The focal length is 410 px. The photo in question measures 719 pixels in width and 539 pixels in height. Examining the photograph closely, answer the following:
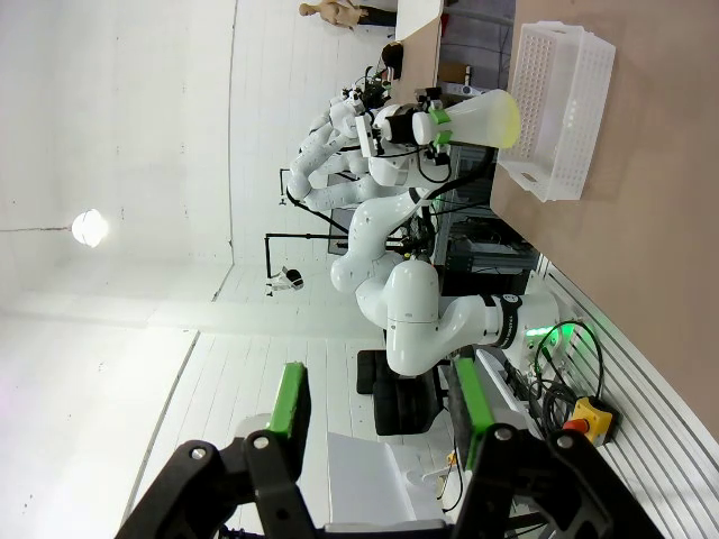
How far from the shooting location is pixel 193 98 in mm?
3487

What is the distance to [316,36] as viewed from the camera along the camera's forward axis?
3407 mm

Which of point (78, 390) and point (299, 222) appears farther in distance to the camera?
point (299, 222)

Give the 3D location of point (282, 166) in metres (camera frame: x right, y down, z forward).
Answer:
(-0.798, -1.082, 3.951)

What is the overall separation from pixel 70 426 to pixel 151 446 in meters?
0.621

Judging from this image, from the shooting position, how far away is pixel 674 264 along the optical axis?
1.295 ft

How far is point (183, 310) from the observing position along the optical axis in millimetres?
3516

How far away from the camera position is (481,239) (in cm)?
250.8

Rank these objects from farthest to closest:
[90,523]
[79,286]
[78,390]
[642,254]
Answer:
[79,286] → [78,390] → [90,523] → [642,254]

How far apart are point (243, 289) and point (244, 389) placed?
1461 millimetres

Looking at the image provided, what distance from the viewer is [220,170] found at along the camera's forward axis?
151.95 inches

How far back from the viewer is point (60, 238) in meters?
3.804

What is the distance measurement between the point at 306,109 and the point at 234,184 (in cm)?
105.2

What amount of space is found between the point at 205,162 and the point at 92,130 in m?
1.332

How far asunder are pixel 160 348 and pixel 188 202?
167.5cm

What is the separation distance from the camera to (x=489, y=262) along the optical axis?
2136 mm

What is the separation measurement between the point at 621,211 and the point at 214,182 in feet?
13.082

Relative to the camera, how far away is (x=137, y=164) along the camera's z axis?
3.675 m

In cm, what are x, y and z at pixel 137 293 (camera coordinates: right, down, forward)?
(-222.1, 19.2, 361.7)

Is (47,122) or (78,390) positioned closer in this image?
(78,390)

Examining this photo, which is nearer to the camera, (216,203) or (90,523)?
(90,523)

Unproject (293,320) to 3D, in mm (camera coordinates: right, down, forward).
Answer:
(-625, 425, 3688)

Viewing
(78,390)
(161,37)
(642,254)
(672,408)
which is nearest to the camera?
(642,254)
